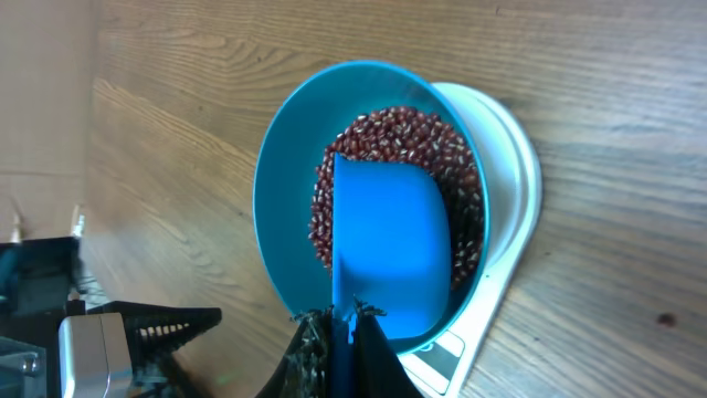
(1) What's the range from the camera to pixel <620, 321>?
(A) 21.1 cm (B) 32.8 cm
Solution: A
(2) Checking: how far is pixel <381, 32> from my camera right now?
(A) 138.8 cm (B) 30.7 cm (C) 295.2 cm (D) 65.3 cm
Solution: B
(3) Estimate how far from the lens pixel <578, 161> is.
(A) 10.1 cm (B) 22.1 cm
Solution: B
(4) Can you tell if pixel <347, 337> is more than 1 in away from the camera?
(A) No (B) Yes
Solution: B
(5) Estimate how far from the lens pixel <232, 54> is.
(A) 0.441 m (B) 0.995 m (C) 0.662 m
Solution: A
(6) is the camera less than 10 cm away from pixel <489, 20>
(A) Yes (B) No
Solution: B
